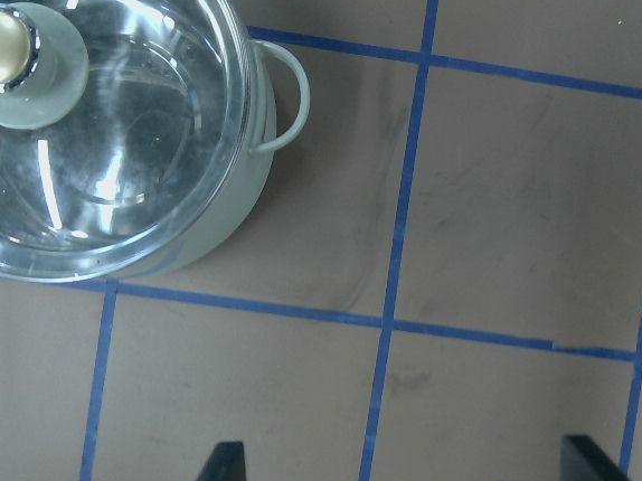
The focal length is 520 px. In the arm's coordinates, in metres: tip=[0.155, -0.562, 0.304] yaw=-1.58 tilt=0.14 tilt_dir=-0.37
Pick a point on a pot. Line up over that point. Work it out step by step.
Pot: pixel (140, 141)
Spot straight below the gripper: (359, 336)
Gap right in the image ≈ -0.167 m
Gap up in the image ≈ 0.158 m
Image right, in the arm's axes = (cos(yaw), sin(yaw)) = (cos(-1.58), sin(-1.58)) = (-0.009, -1.000)
Image up, in the arm's axes = (-sin(yaw), cos(yaw)) = (1.000, -0.009)
Move = gap right * image right + gap up * image up = -0.167 * (-0.009, -1.000) + 0.158 * (1.000, -0.009) = (0.160, 0.166) m
Target = tip + move = (0.155, -0.562) + (0.160, 0.166) = (0.315, -0.396) m
Length of the move = sqrt(0.160^2 + 0.166^2) = 0.231 m
Lined up to begin with (within 0.02 m)? 0.231 >= 0.02, so no
